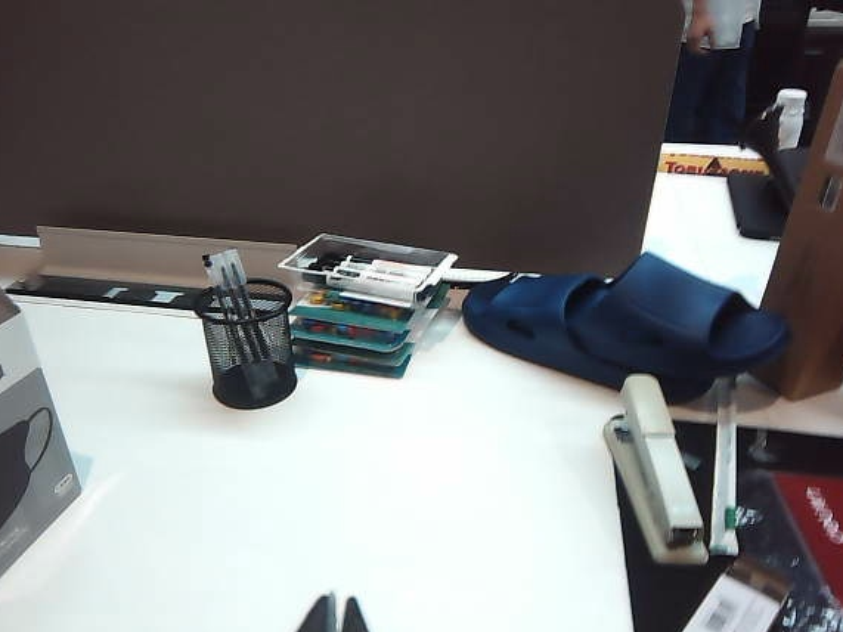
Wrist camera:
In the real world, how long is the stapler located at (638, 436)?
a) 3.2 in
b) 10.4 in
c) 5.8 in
c)
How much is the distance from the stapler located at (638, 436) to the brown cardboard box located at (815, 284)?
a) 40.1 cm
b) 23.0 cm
b)
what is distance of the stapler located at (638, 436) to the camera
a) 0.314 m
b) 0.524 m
b)
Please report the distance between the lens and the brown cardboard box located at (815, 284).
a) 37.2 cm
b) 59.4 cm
b)
